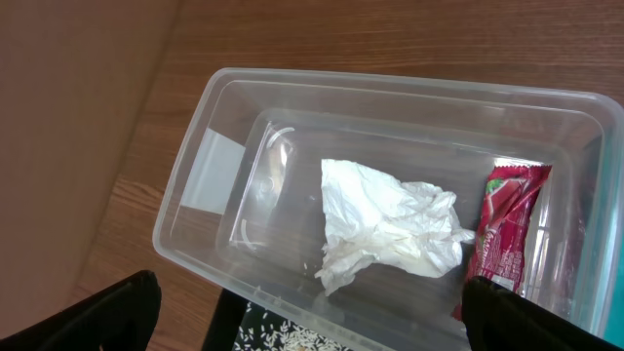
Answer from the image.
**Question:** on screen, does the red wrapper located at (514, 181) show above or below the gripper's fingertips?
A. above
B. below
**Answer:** A

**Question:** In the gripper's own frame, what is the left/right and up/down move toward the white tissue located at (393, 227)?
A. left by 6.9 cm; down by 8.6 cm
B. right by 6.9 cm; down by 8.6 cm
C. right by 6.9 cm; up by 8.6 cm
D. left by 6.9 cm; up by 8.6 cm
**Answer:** B

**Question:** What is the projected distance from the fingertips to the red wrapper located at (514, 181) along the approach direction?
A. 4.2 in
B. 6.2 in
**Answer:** B

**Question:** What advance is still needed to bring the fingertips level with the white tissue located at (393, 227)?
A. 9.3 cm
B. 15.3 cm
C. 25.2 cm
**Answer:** B

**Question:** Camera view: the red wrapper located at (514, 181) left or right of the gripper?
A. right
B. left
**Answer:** A

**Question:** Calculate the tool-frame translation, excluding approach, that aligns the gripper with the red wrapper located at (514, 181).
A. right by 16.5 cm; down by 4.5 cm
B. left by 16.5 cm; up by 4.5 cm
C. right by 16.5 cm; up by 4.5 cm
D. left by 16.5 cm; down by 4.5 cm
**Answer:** A

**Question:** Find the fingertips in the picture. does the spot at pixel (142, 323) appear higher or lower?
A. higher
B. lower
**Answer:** B

